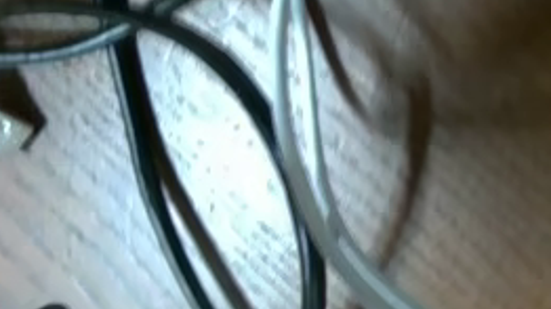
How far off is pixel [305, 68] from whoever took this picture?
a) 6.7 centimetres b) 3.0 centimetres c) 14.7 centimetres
c
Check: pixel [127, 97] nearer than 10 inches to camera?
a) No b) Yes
b
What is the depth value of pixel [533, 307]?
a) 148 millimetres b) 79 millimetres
a
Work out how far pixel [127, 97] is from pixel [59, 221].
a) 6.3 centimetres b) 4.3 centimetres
b
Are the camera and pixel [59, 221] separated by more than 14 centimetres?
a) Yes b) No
a
